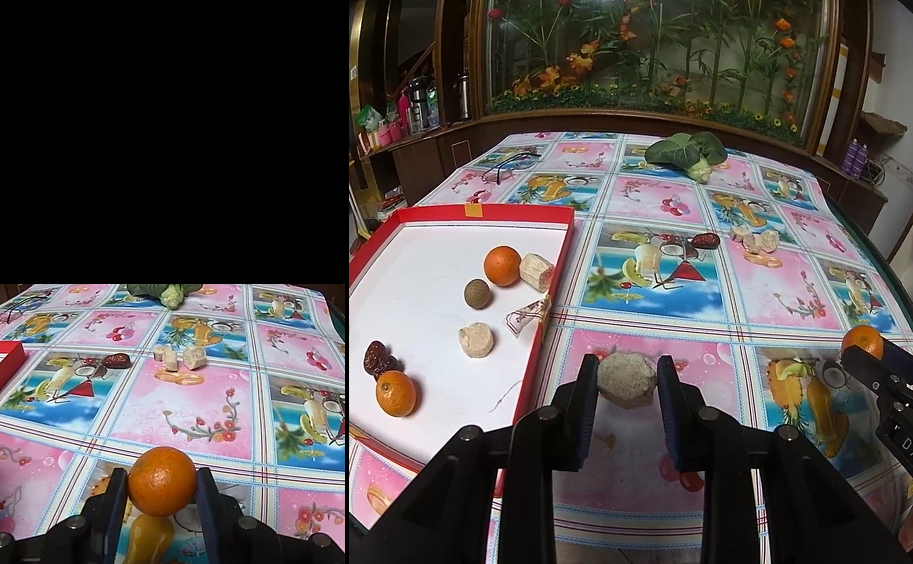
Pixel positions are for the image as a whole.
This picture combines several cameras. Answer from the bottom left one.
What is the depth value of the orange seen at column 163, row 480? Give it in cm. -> About 10.4 centimetres.
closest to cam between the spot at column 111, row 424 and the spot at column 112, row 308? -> The spot at column 111, row 424.
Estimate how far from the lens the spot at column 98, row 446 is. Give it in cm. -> About 20.7 centimetres.
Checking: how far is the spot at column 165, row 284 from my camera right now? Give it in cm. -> About 39.1 centimetres.
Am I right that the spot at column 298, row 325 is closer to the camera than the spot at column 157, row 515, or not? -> No.
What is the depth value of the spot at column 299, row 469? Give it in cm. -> About 19.1 centimetres.
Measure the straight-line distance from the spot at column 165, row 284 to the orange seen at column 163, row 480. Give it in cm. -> About 39.2 centimetres.
